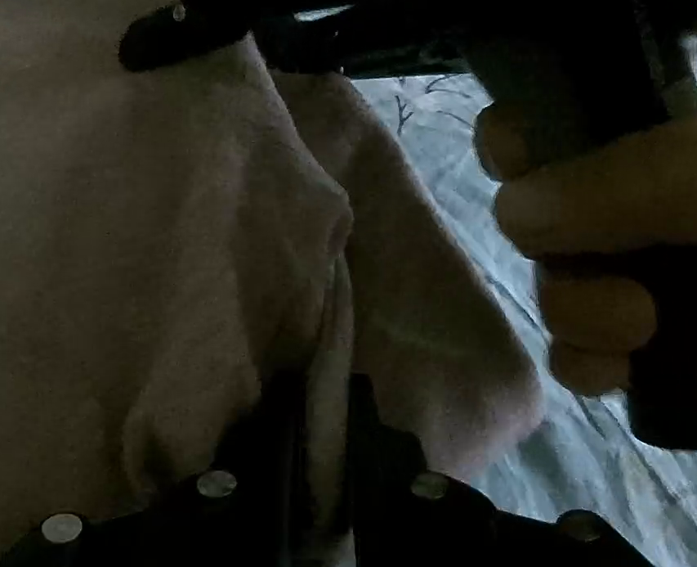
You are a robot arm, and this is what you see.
I need to know which is nearer the camera, pixel <95, 11> or pixel <238, 316>. pixel <238, 316>
Say the depth of pixel <109, 258>. Use meters. 0.11 m
Estimate how far pixel <73, 153> lies from pixel <238, 316> in the physical scene. Use meters. 0.07 m
Taking 0.09 m as the threshold, is pixel <64, 551> beyond it from the camera? nope
Give me the range from the camera to pixel <626, 452>. Use meters. 0.16 m
Measure the straight-line distance from pixel <95, 11> to pixel <109, 258>. Use meters. 0.10 m
What's the depth to pixel <73, 153> (meters)? 0.12 m
